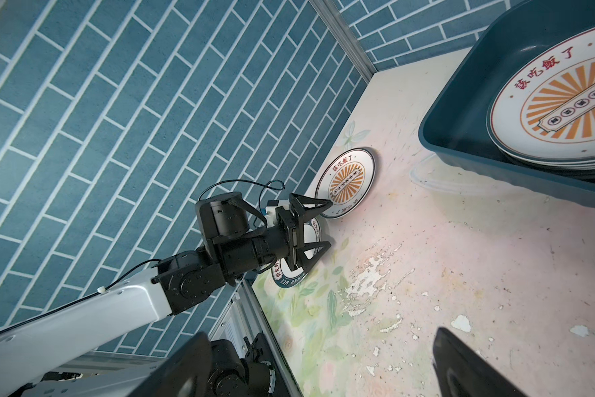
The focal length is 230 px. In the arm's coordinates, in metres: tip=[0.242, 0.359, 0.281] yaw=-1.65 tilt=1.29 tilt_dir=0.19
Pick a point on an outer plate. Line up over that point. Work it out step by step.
Outer plate: pixel (539, 131)
Where the gripper would land: (486, 389)
Error right in the image ≈ 0.169 m
Error up in the image ≈ 0.215 m
Image right, in the arm's axes = (cos(yaw), sin(yaw)) = (cos(-1.65), sin(-1.65)) = (-0.079, -0.997)
Image up, in the arm's axes = (-sin(yaw), cos(yaw)) = (0.997, -0.079)
Move = error right · image right + error up · image up = 0.169 · (-0.079, -0.997) + 0.215 · (0.997, -0.079) = (0.201, -0.185) m
New position = tip + move = (0.242, 0.359) + (0.201, -0.185) = (0.443, 0.174) m
Length of the move = √(0.201² + (-0.185)²) = 0.273 m
Lined up before moving (within 0.02 m)? 0.273 ≥ 0.02, so no
